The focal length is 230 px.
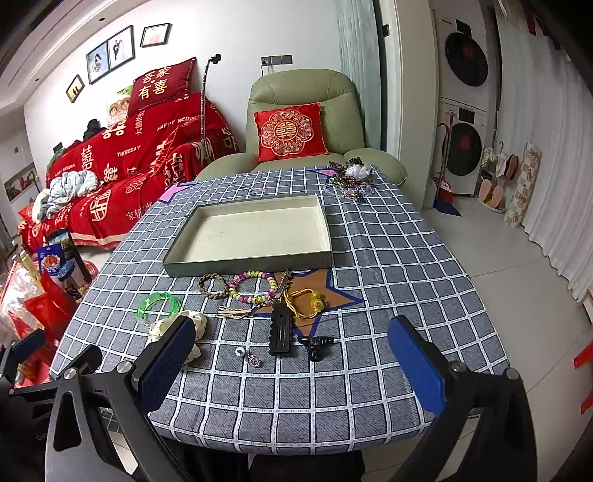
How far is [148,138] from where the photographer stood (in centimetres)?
143.9

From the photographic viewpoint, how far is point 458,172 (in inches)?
58.29

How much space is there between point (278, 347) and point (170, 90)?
6.558 ft

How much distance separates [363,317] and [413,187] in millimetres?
1412

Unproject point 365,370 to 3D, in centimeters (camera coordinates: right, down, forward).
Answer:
(8.6, 13.4, 22.6)

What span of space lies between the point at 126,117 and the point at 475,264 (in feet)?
9.68

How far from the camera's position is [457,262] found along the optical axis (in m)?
0.33

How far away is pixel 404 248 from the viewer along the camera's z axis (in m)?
0.38

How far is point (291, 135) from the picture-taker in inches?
45.86

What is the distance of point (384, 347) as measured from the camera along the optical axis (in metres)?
0.24

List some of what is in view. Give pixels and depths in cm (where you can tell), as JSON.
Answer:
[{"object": "tray", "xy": [244, 265], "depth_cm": 35.1}, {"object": "braided ring", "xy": [213, 285]}, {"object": "black clip", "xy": [280, 330], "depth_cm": 27.6}]

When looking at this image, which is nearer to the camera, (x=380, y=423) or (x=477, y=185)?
(x=380, y=423)

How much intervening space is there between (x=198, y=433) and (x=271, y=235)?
35.5 centimetres

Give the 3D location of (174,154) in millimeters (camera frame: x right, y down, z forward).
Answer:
(-618, -529, 1024)

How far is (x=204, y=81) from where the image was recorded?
0.87 metres

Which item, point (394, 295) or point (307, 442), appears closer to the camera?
point (307, 442)

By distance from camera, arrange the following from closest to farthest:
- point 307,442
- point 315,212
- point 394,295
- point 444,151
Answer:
point 307,442 < point 394,295 < point 315,212 < point 444,151

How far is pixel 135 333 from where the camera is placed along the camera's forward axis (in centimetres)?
28.0
